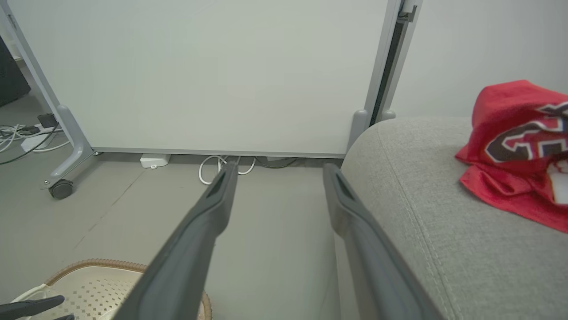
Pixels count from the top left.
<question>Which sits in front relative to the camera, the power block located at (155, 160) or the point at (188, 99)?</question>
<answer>point at (188, 99)</answer>
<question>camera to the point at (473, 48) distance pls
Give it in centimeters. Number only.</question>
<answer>50.9</answer>
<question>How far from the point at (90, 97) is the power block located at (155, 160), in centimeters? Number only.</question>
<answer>27.3</answer>
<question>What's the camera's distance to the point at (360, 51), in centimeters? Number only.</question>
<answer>53.6</answer>
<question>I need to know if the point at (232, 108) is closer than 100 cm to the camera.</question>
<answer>yes</answer>
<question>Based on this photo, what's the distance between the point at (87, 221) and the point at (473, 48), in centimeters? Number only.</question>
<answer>112.3</answer>
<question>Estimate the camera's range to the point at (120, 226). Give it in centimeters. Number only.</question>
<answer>58.7</answer>
